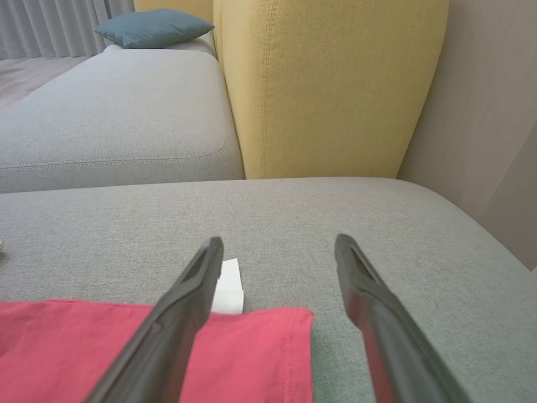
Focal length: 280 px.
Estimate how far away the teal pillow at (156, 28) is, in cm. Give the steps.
True size: about 53.8 cm
Edge pixels: (101, 36), (208, 22)
Apparent size = sqrt((208 - 101)^2 + (36 - 22)^2) = 108 px
Distance from the camera = focal length * true size / apparent size = 280 * 53.8 / 108 = 139.5 cm
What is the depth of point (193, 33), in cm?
138.5
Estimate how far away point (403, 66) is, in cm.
41.2
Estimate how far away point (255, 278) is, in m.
0.237
